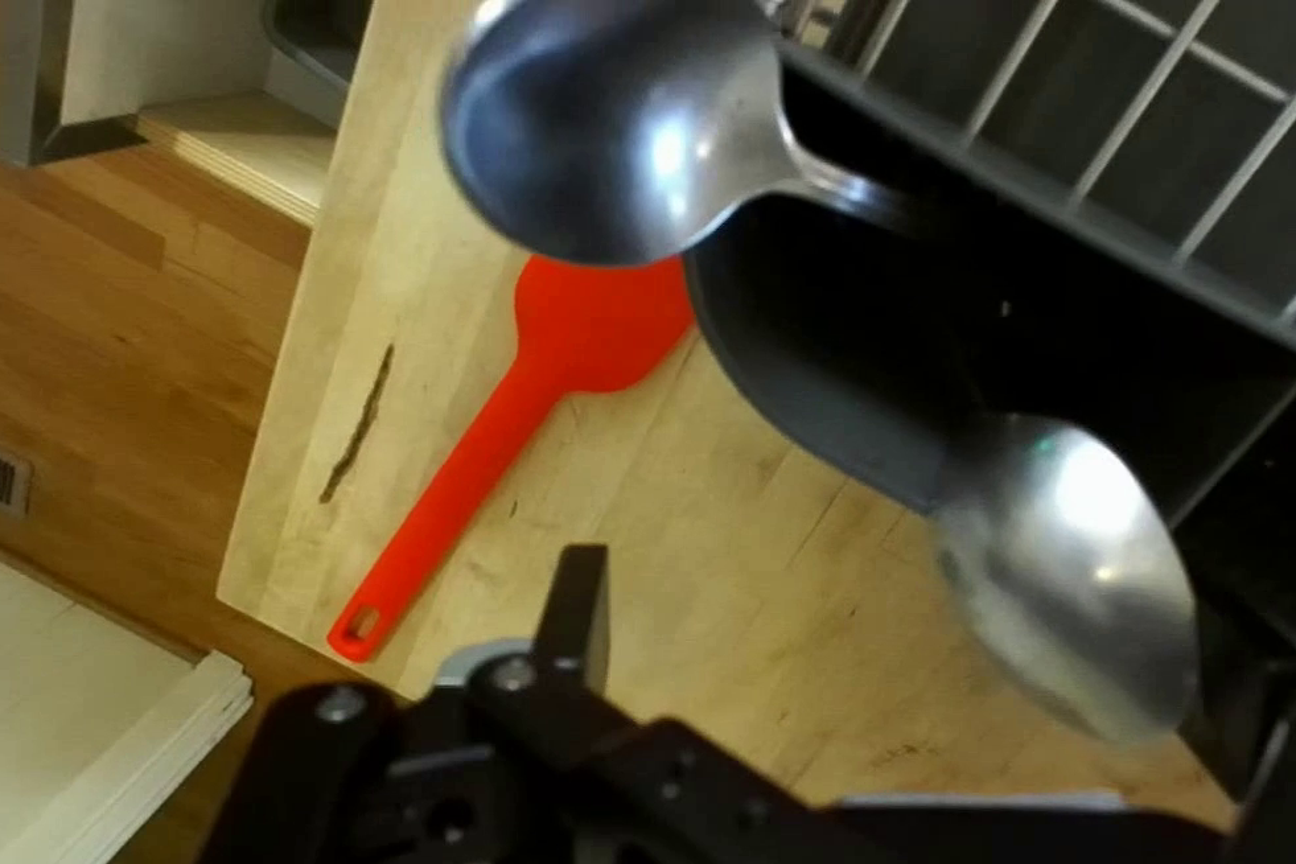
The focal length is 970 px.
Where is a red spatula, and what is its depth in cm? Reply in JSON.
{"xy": [601, 319], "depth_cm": 32.7}
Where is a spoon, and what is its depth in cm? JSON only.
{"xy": [1060, 559], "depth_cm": 15.1}
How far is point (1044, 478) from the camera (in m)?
0.155
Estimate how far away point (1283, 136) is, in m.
0.226
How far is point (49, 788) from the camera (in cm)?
147.0
